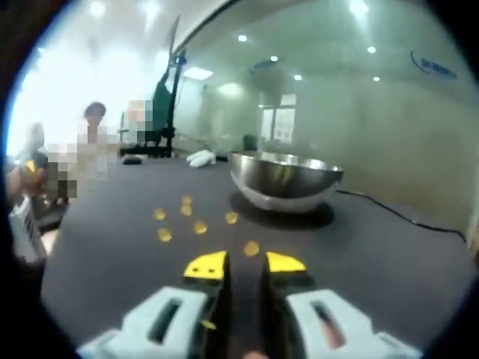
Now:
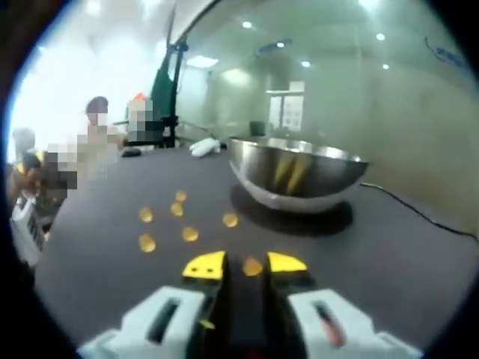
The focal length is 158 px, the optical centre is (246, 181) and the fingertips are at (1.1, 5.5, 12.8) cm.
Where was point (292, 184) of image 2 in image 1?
[281, 188]
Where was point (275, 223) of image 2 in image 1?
[268, 220]
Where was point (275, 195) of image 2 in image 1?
[268, 197]
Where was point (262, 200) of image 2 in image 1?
[257, 201]
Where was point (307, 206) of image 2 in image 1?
[294, 206]
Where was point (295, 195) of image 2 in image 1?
[284, 197]
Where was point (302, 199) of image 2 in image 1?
[290, 200]
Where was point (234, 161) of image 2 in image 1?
[235, 171]
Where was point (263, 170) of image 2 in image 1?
[258, 177]
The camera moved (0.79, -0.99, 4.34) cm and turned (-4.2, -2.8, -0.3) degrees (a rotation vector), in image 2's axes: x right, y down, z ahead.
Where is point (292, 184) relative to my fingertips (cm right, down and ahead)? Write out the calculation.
In image 1: (281, 188)
Lens distortion: small
With the camera's turn undone = (281, 188) rotated by (4.2, 2.8, 0.3) degrees = (289, 177)
Parallax in y = 177 - 184 = -7 px, too small to triangulate
Depth ≈ 13.7 cm
Right of the camera = (x - centre x) · depth / focal length = (292 - 246) · 13.7 / 158 = 4.0 cm
Down from the camera = (y - centre y) · depth / focal length = (184 - 181) · 13.7 / 158 = 0.3 cm
Offset = (right, down, depth) - fingertips = (4.0, 0.3, 13.7) - (1.1, 5.5, 12.8) = (2.9, -5.2, 0.9) cm
If I closed now, would that point be between the fingertips? no
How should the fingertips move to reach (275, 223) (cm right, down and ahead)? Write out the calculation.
In image 1: (268, 220)
Lens distortion: small
With the camera's turn undone = (268, 220) rotated by (4.2, 2.8, 0.3) degrees = (275, 208)
Parallax in y = 208 - 223 = -15 px
Pixels from centre = 208 - 181 = 27 px
Depth = (focal length · move down - pixels from centre · move ahead) / parallax = (158 · (-0.99) - 27 · 4.34) / (-15) = (-156.42 - 117.18) / (-15) = -273.6 / (-15) = 18.2 cm
Right of the camera ≈ 3.5 cm
Down from the camera ≈ 5.0 cm
Offset = (right, down, depth) - fingertips = (3.5, 5.0, 18.2) - (1.1, 5.5, 12.8) = (2.4, -0.5, 5.4) cm
If I closed now, would that point be between the fingertips? no
